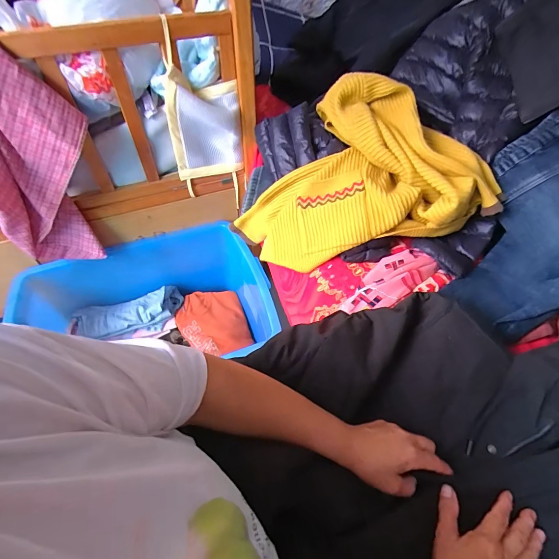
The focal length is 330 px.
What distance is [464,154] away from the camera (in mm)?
666

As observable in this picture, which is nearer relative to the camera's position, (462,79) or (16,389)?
(16,389)

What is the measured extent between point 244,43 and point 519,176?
59.8cm

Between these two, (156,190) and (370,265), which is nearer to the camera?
(370,265)

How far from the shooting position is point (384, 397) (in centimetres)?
47.0

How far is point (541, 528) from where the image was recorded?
40.0 cm

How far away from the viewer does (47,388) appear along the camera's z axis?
0.213m

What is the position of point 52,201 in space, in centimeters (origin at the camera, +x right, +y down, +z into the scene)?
(-46.0, -15.8, 67.2)

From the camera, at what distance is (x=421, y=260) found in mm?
660

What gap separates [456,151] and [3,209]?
0.878 metres

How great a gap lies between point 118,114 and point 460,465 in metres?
0.851

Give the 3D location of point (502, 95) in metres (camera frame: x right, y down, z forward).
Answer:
(0.440, -0.364, 0.654)

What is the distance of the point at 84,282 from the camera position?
92.7cm

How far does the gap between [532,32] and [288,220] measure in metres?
0.563

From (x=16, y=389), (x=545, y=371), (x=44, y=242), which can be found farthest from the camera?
(x=44, y=242)

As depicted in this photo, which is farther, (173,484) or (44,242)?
(44,242)

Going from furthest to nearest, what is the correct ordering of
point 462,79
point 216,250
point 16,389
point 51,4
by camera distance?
point 216,250, point 462,79, point 51,4, point 16,389

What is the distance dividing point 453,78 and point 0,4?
0.825 m

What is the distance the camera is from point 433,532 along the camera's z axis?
1.256 ft

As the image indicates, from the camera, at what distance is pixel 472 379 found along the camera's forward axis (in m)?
0.478

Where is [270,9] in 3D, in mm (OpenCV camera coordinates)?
(-30, -881, 1079)

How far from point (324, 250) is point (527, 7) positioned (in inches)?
23.33

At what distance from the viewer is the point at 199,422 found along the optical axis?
37.5 cm
